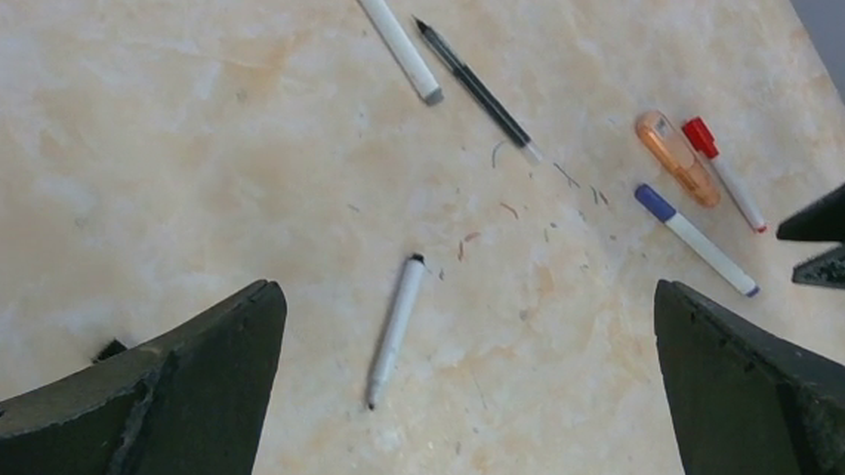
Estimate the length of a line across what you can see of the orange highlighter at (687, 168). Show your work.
Real size: about 8.9 cm
Edge pixels: (641, 116), (718, 202)
Apparent size = sqrt((718 - 641)^2 + (202 - 116)^2) = 115 px
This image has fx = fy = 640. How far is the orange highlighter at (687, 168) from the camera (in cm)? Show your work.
Distance from the camera = focal length * real size / apparent size = 640 * 8.9 / 115 = 49.5 cm
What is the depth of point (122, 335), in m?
0.279
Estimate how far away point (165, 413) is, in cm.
9.2
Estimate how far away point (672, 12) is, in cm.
53.4
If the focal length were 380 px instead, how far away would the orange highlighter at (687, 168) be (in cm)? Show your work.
Distance from the camera = focal length * real size / apparent size = 380 * 8.9 / 115 = 29.4 cm
